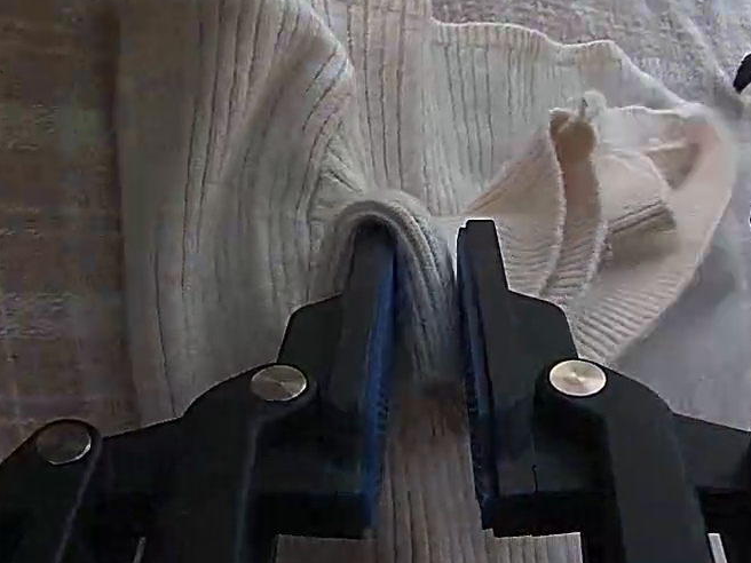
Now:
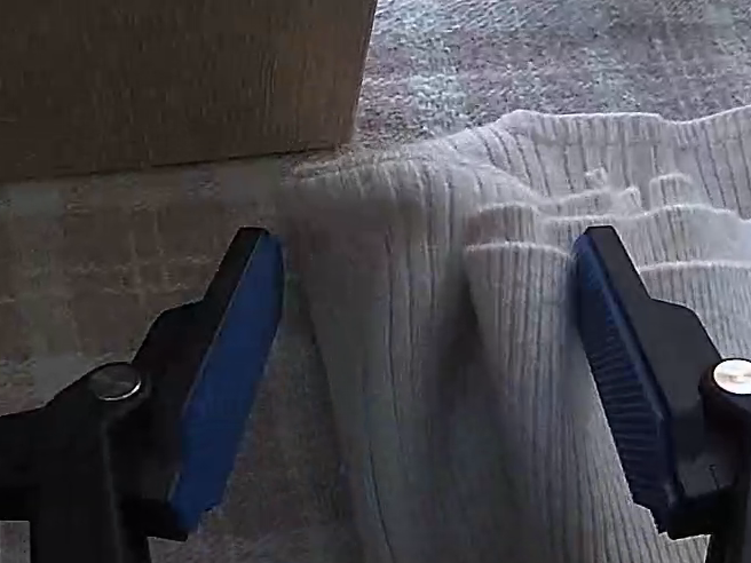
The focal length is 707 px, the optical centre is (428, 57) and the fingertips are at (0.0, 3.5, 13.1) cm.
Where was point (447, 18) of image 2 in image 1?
out of view
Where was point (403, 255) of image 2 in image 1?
[214, 45]
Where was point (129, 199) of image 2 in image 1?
out of view
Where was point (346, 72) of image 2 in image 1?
out of view
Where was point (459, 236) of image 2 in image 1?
[261, 42]
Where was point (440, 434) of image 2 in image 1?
[212, 211]
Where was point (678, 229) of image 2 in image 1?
[422, 107]
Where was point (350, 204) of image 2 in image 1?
out of view
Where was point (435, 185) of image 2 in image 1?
out of view
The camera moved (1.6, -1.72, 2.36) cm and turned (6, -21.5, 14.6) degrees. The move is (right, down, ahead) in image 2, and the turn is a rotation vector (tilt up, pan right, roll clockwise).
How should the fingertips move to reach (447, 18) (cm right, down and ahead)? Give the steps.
Match in image 1: out of view, so can't triangulate
Depth ~ 17.7 cm
Right of the camera = (x - centre x) * depth / focal length = (447 - 428) * 17.7 / 707 = 0.5 cm
Down from the camera = (y - centre y) * depth / focal length = (18 - 57) * 17.7 / 707 = -1.0 cm
Offset = (right, down, depth) - fingertips = (0.5, -1.0, 17.7) - (0.0, 3.5, 13.1) = (0.5, -4.5, 4.6) cm
Between the fingers? no
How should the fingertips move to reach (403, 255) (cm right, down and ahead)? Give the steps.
Match in image 1: (214, 45)
Lens distortion: small
Without the rotation = (214, 45) rotated by (-6, 21.5, -14.6) degrees = (496, 138)
Shift in y = 138 - 255 = -117 px
Pixels from centre = 138 - 57 = 81 px
Depth = (focal length * move down - pixels from centre * move ahead) / shift = (707 * (-1.72) - 81 * 2.36) / (-117) = (-1216.04 - 191.16) / (-117) = -1407.2 / (-117) = 12.0 cm
Right of the camera = (x - centre x) * depth / focal length = (403 - 428) * 12.0 / 707 = -0.4 cm
Down from the camera = (y - centre y) * depth / focal length = (255 - 57) * 12.0 / 707 = 3.4 cm
Offset = (right, down, depth) - fingertips = (-0.4, 3.4, 12.0) - (0.0, 3.5, 13.1) = (-0.4, -0.1, -1.1) cm
Between the fingers? yes
